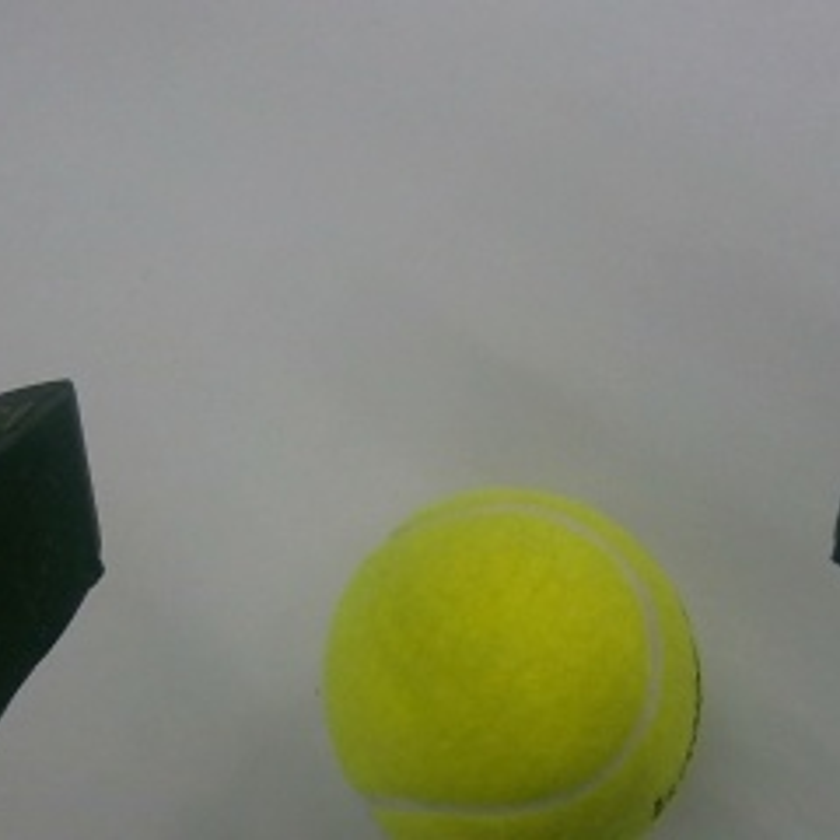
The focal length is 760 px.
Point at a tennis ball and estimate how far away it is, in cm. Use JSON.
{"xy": [512, 666], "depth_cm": 10.7}
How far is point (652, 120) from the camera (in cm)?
22.3
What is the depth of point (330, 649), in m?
0.128
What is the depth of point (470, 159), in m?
0.231
